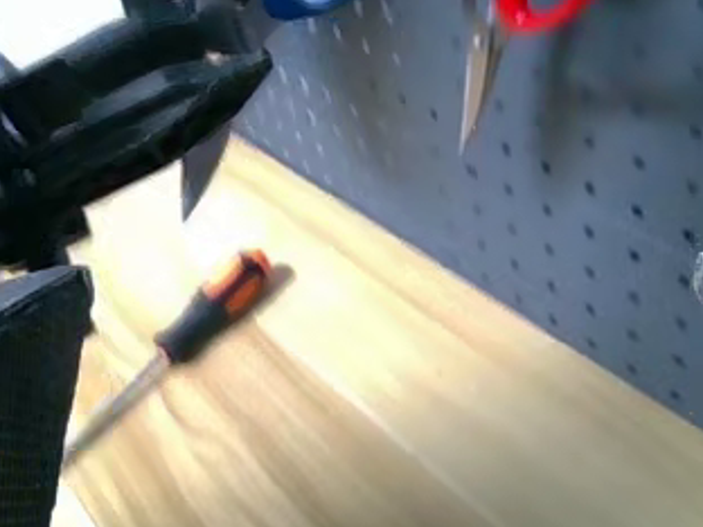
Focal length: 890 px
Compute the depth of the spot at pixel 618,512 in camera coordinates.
39.0 cm
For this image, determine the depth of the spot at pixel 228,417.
47.7 cm
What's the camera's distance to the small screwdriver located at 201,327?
51.6 cm
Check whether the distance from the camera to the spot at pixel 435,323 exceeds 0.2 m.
yep
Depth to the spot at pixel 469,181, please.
47.5 cm
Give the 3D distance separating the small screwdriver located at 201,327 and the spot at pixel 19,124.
29.3 cm
